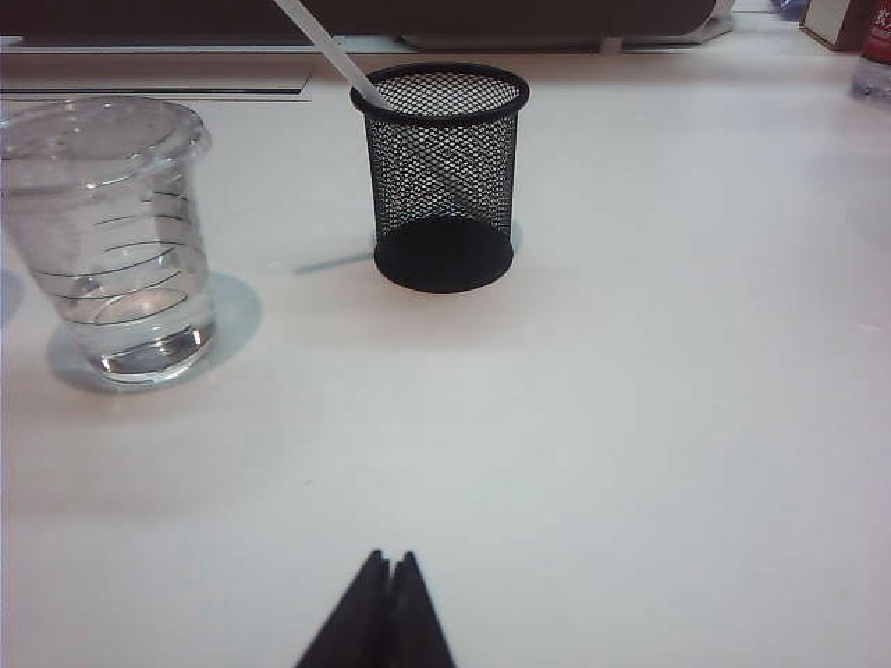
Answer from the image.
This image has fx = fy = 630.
The remaining forward travel before the fingers are even with the shortest cup at pixel (x=113, y=230) is 0.163 m.
Horizontally, the shortest cup at pixel (x=113, y=230) is offset from the gripper to the left.
